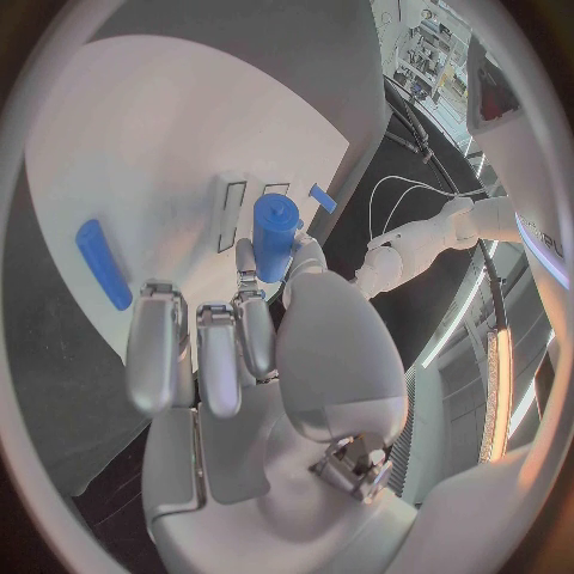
Give the depth of point x=372, y=126 relative to the camera. In centimeters, please. Leave out the unit.
29.8
Give the depth of point x=306, y=114 relative to the camera. In centimeters, please. Leave out the unit.
12.6
Give the depth of point x=238, y=233 relative to the camera. In centimeters, please. Leave out the unit.
14.5
Give the depth of point x=187, y=159 relative to the camera. In centimeters, please. Leave out the unit.
7.5
Give the depth of point x=193, y=146 relative to the camera. In centimeters, please. Leave out the unit.
7.3
Give the depth of point x=236, y=160 relative to the camera. In centimeters, please. Leave out the unit.
10.5
